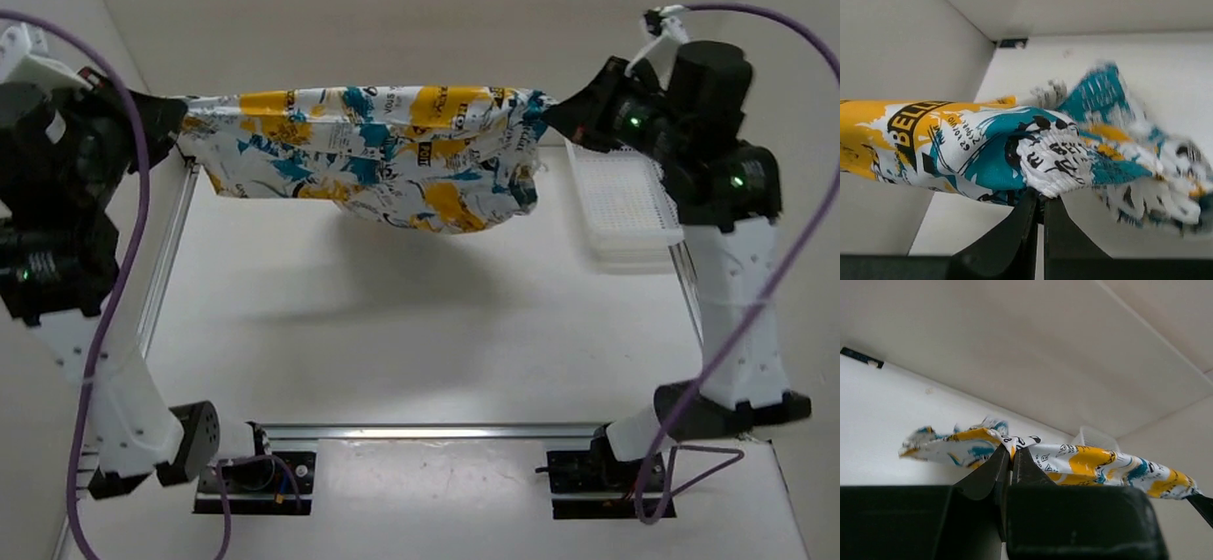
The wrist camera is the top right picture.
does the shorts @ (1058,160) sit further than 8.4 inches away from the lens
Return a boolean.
False
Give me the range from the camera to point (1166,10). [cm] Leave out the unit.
64.1
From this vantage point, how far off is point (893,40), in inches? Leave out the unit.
34.7
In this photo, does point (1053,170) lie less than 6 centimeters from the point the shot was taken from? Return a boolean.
False
